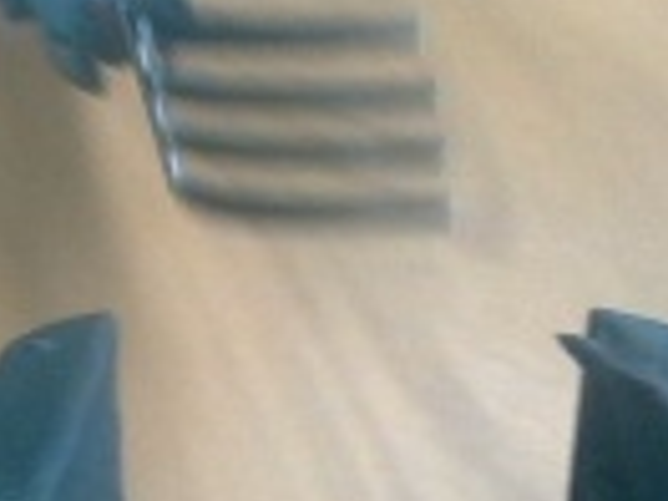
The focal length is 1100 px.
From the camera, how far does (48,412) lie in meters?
0.086

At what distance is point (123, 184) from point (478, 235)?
0.296 ft

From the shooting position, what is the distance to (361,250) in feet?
0.866

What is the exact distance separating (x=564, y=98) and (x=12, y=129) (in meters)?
0.148

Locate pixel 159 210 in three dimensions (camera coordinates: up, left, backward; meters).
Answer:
(0.010, 0.044, -0.276)

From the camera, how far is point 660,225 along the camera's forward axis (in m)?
0.267

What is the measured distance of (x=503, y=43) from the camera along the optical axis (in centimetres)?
31.6

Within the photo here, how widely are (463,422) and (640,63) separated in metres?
0.128

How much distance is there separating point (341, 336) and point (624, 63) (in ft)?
0.394

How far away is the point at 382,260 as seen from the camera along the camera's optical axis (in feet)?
0.857

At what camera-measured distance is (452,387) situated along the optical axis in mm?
236

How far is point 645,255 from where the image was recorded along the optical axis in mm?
260

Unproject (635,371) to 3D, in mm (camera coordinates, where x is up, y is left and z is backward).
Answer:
(-11, -26, -97)

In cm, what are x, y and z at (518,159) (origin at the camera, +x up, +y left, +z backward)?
(2.2, -4.6, -28.4)

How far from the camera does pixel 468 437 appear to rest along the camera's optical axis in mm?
228

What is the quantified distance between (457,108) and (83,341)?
0.681ft

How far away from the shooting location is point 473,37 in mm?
317
